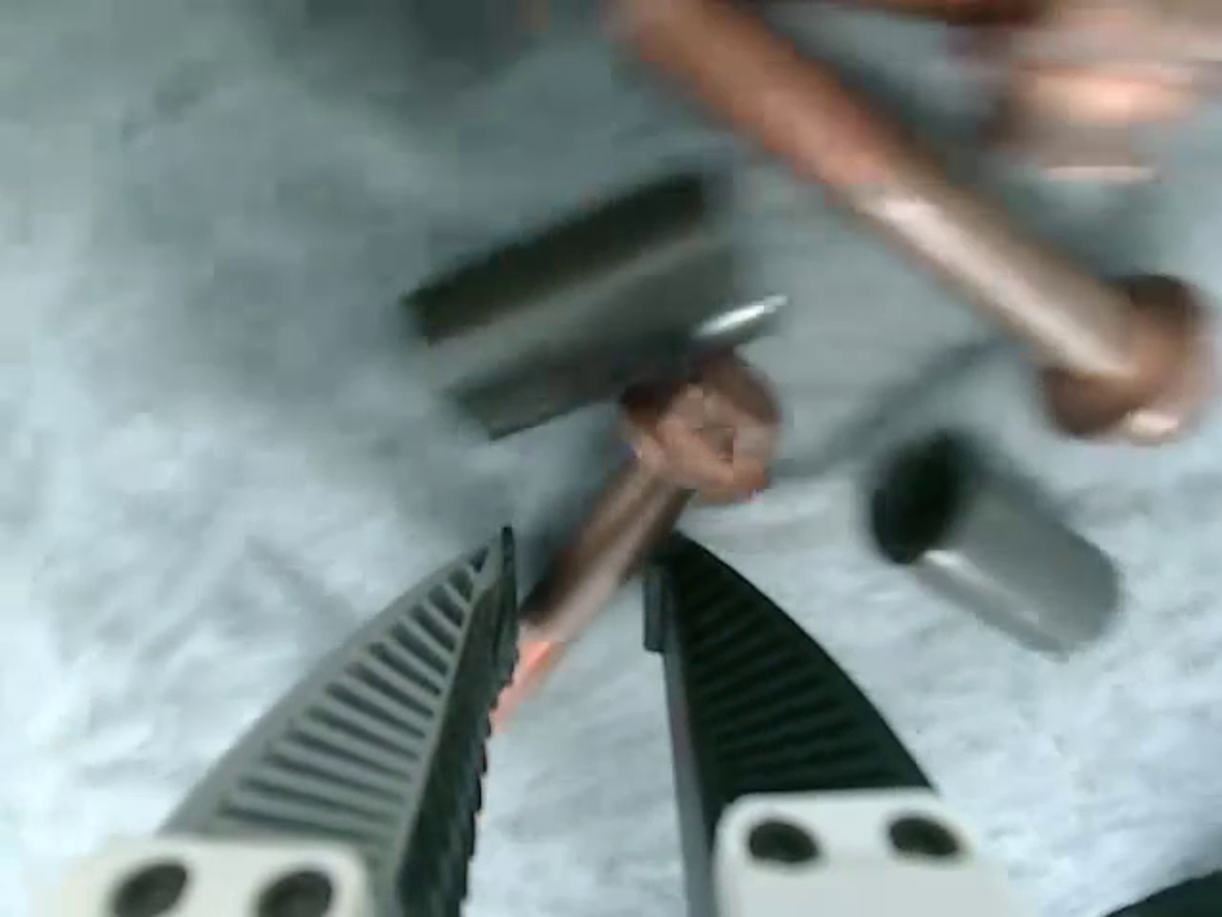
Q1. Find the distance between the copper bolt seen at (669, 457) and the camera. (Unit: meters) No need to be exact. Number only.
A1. 0.11

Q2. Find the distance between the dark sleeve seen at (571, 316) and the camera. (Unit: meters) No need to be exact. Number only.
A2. 0.10

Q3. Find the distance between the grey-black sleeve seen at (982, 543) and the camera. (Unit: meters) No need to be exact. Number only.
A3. 0.12

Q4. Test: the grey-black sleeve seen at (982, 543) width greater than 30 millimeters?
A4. no

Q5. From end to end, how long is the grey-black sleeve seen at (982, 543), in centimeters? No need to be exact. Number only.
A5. 4

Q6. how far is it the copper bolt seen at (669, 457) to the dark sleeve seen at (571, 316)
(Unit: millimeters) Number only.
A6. 24

